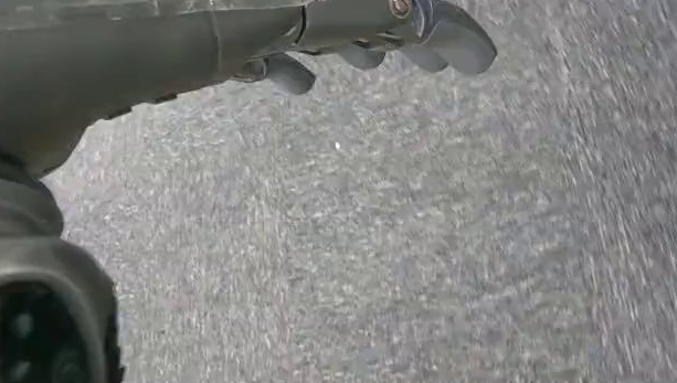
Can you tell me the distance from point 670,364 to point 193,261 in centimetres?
73.4

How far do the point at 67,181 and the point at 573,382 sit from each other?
1.15 meters

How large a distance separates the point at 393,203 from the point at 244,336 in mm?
339

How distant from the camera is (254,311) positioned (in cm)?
77.3

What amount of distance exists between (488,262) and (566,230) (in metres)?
0.10

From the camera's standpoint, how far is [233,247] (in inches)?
32.26

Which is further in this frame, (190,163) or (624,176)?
(190,163)

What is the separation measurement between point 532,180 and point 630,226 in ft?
0.38

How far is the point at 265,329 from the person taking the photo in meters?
0.75

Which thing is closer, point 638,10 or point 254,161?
point 638,10

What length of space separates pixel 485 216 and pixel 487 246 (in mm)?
37

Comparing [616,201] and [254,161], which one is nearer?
[616,201]

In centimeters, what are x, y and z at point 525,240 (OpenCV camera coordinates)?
(21.9, 5.7, 53.9)

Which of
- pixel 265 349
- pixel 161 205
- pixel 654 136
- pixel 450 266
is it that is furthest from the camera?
pixel 161 205

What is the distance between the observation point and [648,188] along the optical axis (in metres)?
0.47

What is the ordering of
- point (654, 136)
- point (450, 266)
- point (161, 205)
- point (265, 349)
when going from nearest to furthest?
point (654, 136) → point (450, 266) → point (265, 349) → point (161, 205)

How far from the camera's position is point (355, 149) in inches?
27.56

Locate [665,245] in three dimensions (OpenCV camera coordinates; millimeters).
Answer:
(334, 56, 456)

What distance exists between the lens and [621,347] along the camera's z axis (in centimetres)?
46.6

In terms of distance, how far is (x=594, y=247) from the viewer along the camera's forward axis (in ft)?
1.62

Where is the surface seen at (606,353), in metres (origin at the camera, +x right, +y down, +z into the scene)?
(0.281, 0.170, 0.472)

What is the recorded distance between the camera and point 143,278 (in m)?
0.96

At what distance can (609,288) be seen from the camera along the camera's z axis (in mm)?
480
